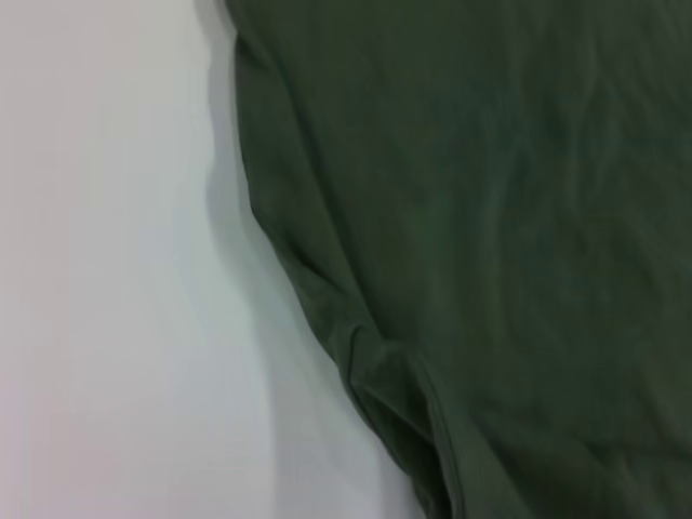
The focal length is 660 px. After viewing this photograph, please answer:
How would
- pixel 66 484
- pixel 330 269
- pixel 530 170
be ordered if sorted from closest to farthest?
1. pixel 66 484
2. pixel 330 269
3. pixel 530 170

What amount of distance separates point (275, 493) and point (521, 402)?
8.8 cm

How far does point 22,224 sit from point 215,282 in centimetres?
6.9

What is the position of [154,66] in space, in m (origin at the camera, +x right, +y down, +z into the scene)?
(-0.073, -0.078, 0.261)

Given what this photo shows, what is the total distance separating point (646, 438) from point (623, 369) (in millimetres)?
24

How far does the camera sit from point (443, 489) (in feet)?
0.69

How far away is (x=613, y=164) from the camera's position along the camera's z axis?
10.74 inches

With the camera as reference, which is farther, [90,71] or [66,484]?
[90,71]

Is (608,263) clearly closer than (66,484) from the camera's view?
No

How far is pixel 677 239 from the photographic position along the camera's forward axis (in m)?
0.26

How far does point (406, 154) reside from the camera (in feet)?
0.86

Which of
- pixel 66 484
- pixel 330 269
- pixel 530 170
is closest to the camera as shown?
pixel 66 484

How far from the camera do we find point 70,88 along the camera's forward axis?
252mm

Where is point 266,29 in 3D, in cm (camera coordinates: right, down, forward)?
(-3.0, -9.7, 27.3)

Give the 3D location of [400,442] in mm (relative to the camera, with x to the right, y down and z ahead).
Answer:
(20, 58, 215)

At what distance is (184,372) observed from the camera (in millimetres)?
218

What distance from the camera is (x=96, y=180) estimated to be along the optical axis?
0.24m

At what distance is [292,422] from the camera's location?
21.8 cm

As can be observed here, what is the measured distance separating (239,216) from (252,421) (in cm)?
7.4

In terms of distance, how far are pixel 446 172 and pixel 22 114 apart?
0.16 metres

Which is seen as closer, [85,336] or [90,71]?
[85,336]

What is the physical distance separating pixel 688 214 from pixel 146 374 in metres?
0.22

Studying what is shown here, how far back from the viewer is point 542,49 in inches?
11.46
